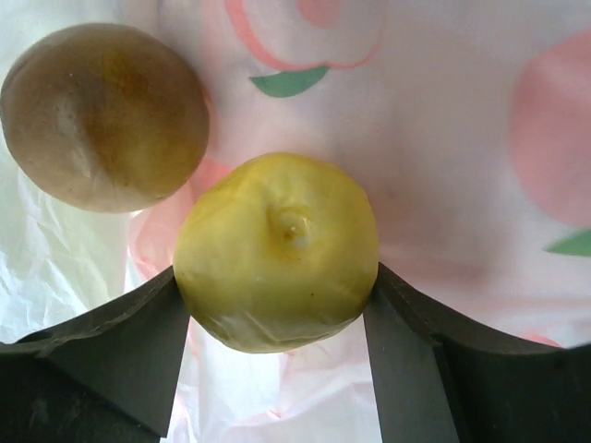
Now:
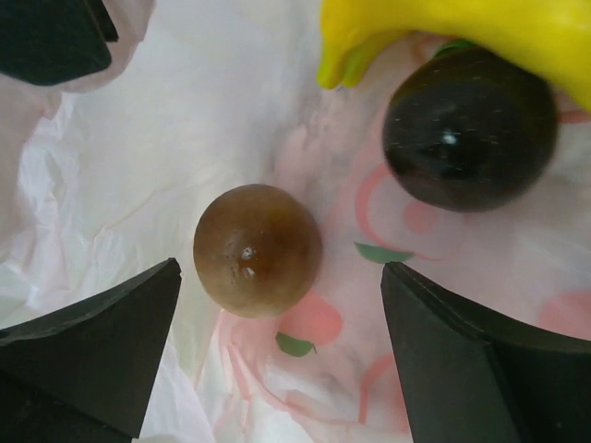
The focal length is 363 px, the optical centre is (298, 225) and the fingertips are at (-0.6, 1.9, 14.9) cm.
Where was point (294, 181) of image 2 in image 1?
[139, 8]
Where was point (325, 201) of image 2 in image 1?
[190, 24]
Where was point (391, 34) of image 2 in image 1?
out of view
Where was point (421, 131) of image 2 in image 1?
out of view
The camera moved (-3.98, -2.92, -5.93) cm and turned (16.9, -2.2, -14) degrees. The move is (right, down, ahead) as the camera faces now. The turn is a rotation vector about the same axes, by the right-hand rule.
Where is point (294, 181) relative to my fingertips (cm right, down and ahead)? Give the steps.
Match in image 1: (139, 8)
Lens distortion: small
Without the rotation = (139, 8) rotated by (-16.9, 2.2, 14) degrees = (211, 111)
Parallax in x = 211 - 294 = -83 px
Pixels from centre = 211 - 298 = -87 px
Depth = (focal length · move right - pixels from centre · move ahead) / parallax = (363 · (-3.98) - (-87) · (-5.93)) / (-83) = (-1444.74 - 515.91) / (-83) = -1960.65 / (-83) = 23.6 cm
Right of the camera = (x - centre x) · depth / focal length = (294 - 298) · 23.6 / 363 = -0.3 cm
Down from the camera = (y - centre y) · depth / focal length = (181 - 225) · 23.6 / 363 = -2.9 cm
From the fingertips = (right, down, depth) - fingertips = (-0.3, -2.9, 23.6) - (-0.6, 1.9, 14.9) = (0.3, -4.8, 8.7) cm
Between the fingers? no
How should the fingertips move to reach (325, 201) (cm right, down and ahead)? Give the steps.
Match in image 1: (190, 24)
Lens distortion: small
Without the rotation = (190, 24) rotated by (-16.9, 2.2, 14) degrees = (250, 132)
Parallax in x = 250 - 325 = -75 px
Pixels from centre = 250 - 298 = -48 px
Depth = (focal length · move right - pixels from centre · move ahead) / parallax = (363 · (-3.98) - (-48) · (-5.93)) / (-75) = (-1444.74 - 284.64) / (-75) = -1729.38 / (-75) = 23.1 cm
Right of the camera = (x - centre x) · depth / focal length = (325 - 298) · 23.1 / 363 = 1.7 cm
Down from the camera = (y - centre y) · depth / focal length = (201 - 225) · 23.1 / 363 = -1.5 cm
From the fingertips = (right, down, depth) - fingertips = (1.7, -1.5, 23.1) - (-0.6, 1.9, 14.9) = (2.3, -3.4, 8.2) cm
Between the fingers? no
